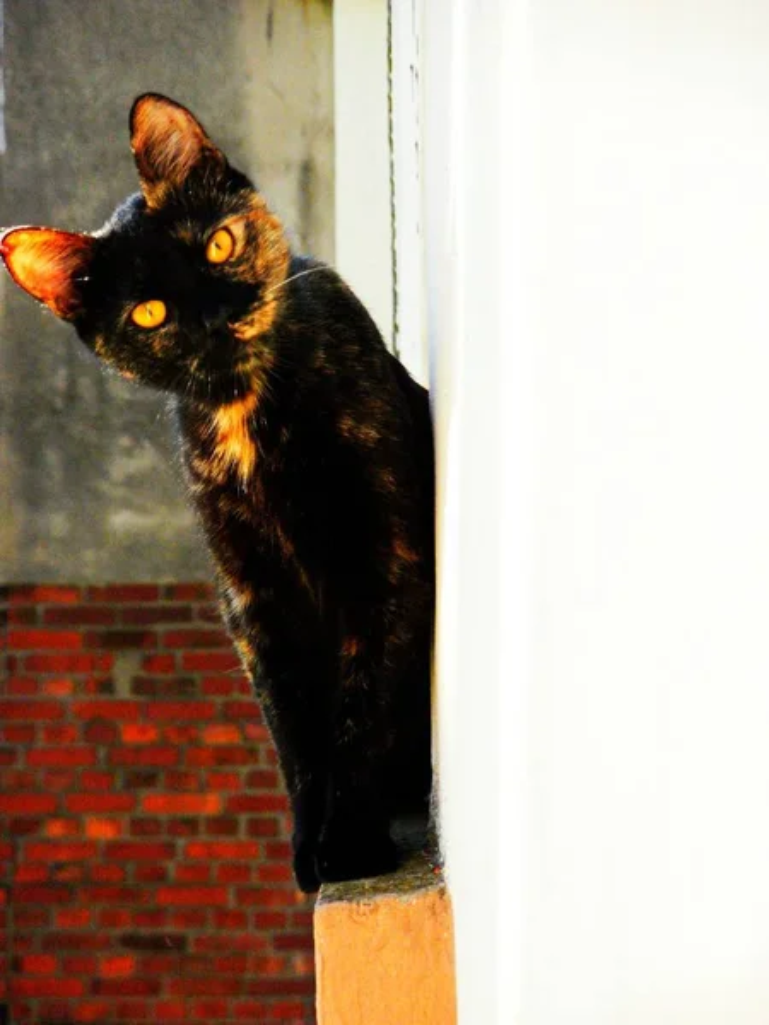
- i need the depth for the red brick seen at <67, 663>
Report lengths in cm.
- That's 436.2 centimetres.
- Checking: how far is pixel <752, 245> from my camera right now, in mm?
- Looks like 1253 millimetres.
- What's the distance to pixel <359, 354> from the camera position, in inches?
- About 85.3 inches from the camera.
